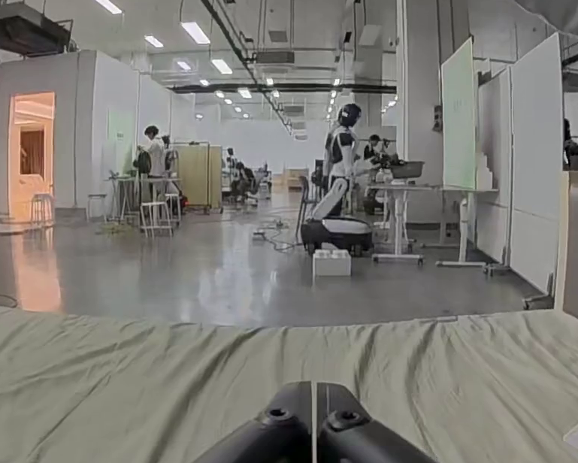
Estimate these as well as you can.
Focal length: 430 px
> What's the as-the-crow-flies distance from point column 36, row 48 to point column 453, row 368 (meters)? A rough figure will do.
Approx. 7.93 meters
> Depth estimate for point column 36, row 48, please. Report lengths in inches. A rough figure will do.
Approx. 242 inches
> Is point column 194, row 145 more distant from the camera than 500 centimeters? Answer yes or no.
Yes
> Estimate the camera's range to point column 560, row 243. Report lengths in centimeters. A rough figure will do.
Approx. 100 centimeters
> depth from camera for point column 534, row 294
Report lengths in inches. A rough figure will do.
Approx. 110 inches
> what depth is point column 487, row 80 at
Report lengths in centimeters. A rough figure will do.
Approx. 369 centimeters
